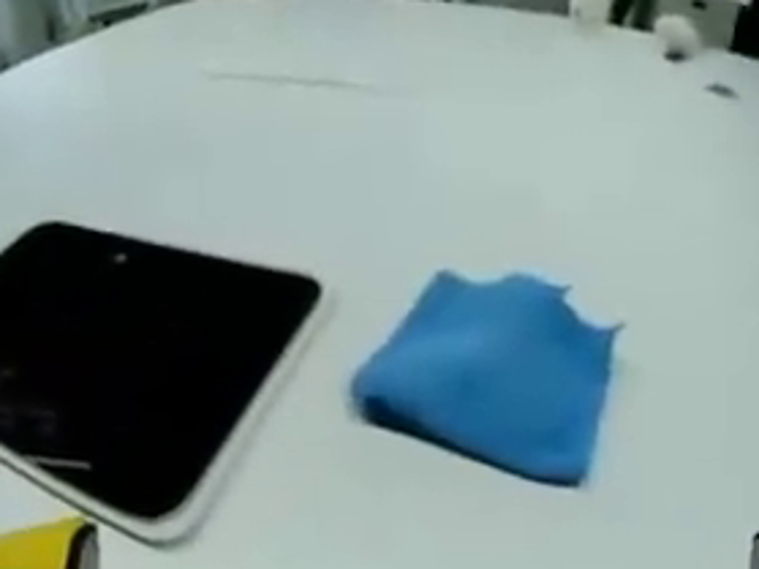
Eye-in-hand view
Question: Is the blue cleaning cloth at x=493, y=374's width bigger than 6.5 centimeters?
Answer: Yes.

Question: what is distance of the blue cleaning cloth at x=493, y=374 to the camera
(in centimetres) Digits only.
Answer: 23.0

